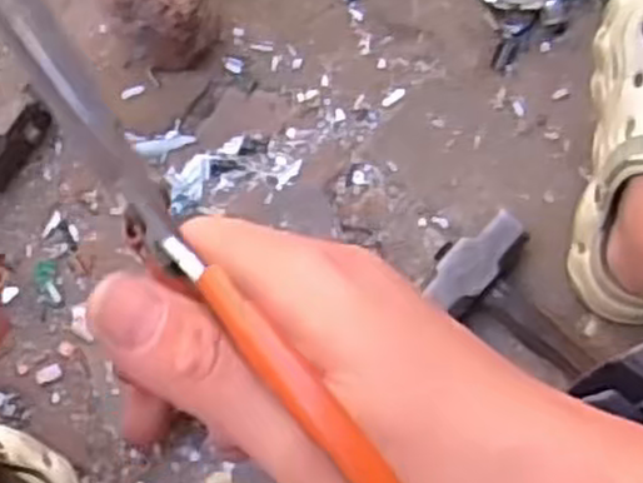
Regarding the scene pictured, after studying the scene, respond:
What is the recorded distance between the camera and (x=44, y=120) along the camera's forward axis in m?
0.814

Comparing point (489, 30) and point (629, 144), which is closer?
point (629, 144)

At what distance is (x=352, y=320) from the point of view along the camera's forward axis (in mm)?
226

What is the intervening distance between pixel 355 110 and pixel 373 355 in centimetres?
60.0

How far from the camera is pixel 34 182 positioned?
0.832m

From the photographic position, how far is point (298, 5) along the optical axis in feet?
2.689

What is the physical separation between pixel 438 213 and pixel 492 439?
1.867 feet

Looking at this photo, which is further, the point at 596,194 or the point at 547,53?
the point at 547,53

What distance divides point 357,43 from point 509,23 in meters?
0.127

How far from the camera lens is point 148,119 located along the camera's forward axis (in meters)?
0.819

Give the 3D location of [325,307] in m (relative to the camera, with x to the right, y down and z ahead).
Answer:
(0.001, 0.015, 0.227)

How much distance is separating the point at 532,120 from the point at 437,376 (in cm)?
59.1

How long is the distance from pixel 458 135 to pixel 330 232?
0.136 meters

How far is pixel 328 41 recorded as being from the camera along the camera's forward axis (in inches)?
32.04

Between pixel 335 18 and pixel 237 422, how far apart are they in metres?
0.654

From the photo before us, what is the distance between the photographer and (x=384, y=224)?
788mm

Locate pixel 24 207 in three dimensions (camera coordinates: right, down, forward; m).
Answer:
(-0.262, -0.030, 0.836)

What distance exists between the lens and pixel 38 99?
796 millimetres

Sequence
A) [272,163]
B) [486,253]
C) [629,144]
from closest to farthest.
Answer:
[629,144] → [486,253] → [272,163]

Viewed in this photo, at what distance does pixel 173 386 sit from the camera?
0.204m

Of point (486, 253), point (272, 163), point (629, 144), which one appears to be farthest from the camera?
point (272, 163)

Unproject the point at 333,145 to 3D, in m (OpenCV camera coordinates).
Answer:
(0.010, -0.080, 0.803)
